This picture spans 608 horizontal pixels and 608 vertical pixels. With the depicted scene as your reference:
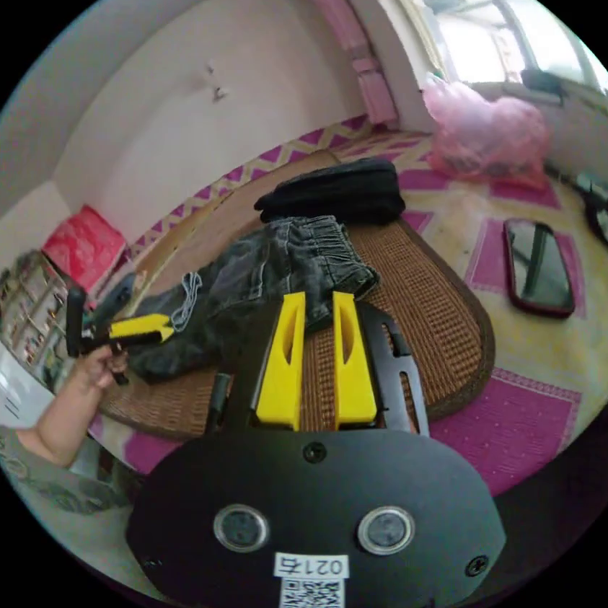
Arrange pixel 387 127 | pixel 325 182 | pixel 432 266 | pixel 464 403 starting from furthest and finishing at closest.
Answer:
1. pixel 387 127
2. pixel 325 182
3. pixel 432 266
4. pixel 464 403

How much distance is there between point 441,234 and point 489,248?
0.095m

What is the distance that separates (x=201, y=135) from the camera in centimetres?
150.5

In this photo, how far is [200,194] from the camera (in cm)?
195.4

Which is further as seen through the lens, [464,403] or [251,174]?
[251,174]

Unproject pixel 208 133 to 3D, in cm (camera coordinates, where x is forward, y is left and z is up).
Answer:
(149.5, 100.9, 168.7)

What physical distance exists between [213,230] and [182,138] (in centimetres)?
166.4

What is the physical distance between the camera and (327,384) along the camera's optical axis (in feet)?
0.764

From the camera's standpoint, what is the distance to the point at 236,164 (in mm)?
1755

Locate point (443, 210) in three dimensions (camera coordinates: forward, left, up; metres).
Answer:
(0.354, -0.304, 0.203)

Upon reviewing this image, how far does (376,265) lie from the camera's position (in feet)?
1.074

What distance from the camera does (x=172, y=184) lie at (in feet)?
6.089

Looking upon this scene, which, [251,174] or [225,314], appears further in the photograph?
[251,174]

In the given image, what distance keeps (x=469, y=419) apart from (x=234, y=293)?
1.341 ft

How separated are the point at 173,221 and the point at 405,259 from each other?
278.4cm

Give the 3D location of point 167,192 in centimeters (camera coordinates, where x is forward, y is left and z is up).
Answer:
(191.7, 165.8, 128.9)

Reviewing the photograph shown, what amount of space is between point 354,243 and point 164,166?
256.9 centimetres

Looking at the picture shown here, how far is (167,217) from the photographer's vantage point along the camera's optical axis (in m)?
2.134

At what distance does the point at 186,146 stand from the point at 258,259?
2.257 metres

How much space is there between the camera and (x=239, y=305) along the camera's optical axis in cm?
35.5

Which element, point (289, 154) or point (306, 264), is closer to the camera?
point (306, 264)

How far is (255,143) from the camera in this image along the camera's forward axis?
1.607 metres

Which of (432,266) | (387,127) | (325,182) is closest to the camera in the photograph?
(432,266)
